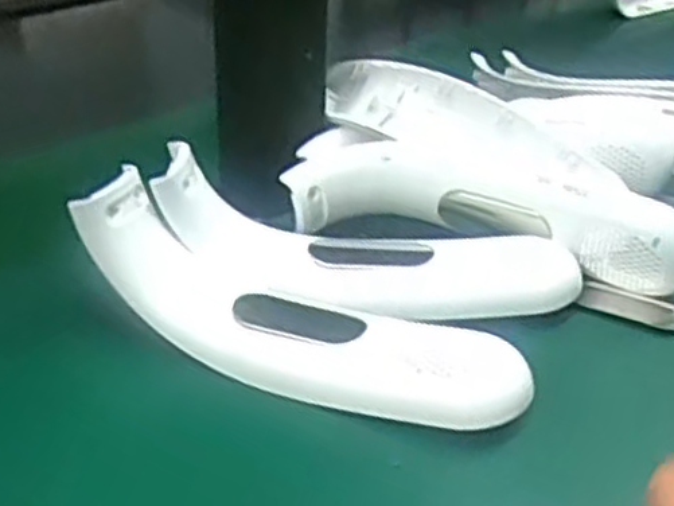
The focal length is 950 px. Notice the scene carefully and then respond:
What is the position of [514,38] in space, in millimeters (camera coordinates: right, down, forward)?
(183, -222, 977)

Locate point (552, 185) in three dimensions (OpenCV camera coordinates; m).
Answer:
(0.104, -0.033, 0.456)

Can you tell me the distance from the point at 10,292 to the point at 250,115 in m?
0.149

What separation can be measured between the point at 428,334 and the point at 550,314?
0.073 metres

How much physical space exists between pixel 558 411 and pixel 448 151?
0.158 m

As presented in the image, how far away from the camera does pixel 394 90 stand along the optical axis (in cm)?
52.2

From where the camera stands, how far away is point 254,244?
1.467 feet

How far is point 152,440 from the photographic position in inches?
14.17

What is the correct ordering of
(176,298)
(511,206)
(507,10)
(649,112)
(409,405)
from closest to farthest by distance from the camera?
(409,405)
(176,298)
(511,206)
(649,112)
(507,10)

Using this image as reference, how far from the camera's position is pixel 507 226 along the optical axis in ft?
1.574

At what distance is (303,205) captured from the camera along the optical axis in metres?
0.481

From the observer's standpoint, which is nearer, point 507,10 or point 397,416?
point 397,416

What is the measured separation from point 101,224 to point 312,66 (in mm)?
146

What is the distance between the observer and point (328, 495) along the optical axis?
1.125 feet

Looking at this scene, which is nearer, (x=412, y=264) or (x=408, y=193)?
(x=412, y=264)

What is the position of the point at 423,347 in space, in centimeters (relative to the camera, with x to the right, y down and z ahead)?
(3.5, 3.9, 38.5)

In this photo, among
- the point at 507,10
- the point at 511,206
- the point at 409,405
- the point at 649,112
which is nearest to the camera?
the point at 409,405

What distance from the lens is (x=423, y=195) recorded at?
48.9 centimetres

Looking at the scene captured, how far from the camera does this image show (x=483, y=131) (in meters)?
0.493

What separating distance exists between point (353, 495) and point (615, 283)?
0.637 feet

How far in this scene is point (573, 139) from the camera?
19.79 inches

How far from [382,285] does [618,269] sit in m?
0.119
